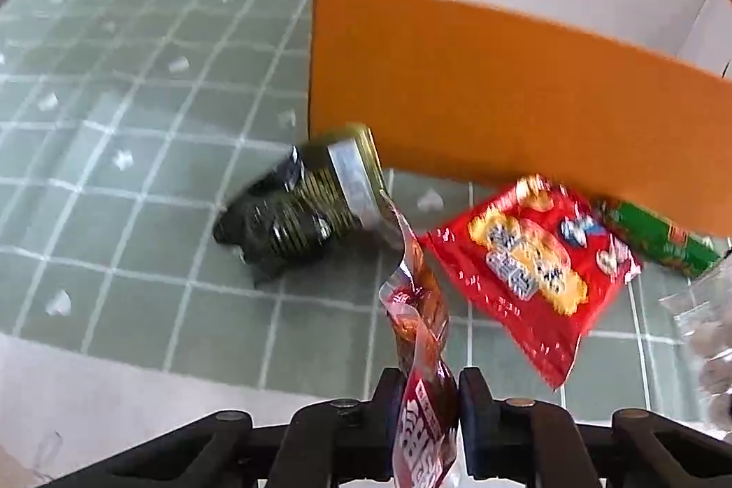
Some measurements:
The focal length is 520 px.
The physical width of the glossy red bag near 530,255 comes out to seventy-nine millimetres.
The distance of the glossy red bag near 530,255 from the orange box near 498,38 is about one hundred four millimetres.
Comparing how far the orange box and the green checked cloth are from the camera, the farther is the green checked cloth.
